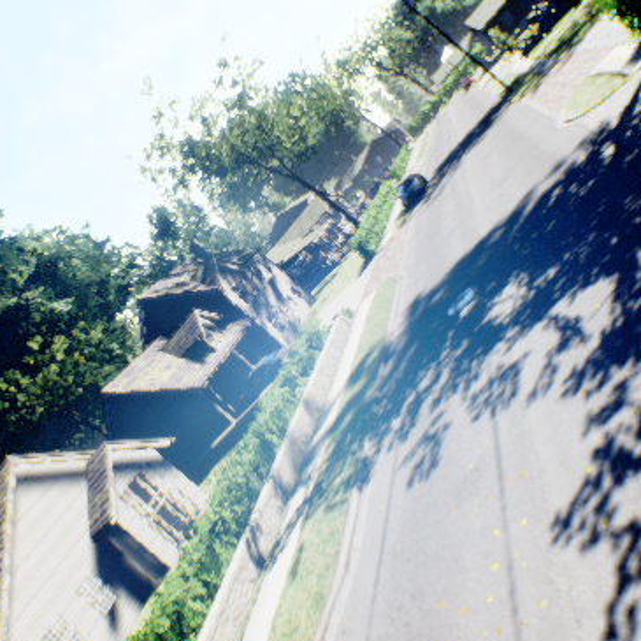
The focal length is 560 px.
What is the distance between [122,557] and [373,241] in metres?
24.9

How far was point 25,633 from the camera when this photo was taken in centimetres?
1874

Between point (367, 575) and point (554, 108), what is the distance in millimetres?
21523

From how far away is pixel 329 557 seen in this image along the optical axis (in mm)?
11620

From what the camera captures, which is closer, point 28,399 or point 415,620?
point 415,620

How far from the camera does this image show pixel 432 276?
21.2 m

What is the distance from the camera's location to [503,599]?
23.8 feet

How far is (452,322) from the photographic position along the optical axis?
52.0 feet

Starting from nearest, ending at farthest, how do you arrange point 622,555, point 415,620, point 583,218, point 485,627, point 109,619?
point 622,555 → point 485,627 → point 415,620 → point 583,218 → point 109,619

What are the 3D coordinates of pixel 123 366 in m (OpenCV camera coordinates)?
(-25.42, 5.67, 70.27)

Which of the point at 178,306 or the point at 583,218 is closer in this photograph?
the point at 583,218

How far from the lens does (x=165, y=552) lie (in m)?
23.0

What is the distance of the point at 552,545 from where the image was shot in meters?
7.22

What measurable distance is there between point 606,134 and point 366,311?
1281cm

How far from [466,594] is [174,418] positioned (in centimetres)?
2891

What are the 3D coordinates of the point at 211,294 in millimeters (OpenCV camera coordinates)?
(-8423, -2105, 41900)

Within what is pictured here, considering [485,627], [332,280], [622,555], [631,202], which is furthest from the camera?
[332,280]

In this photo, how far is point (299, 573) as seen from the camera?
12.3 meters

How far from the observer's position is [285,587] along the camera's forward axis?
12.3m

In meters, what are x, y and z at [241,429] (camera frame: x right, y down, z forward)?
(-4.51, 5.87, 31.19)

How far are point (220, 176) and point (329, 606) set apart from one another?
46.2 m

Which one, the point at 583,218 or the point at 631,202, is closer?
the point at 631,202

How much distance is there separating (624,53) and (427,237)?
1044cm
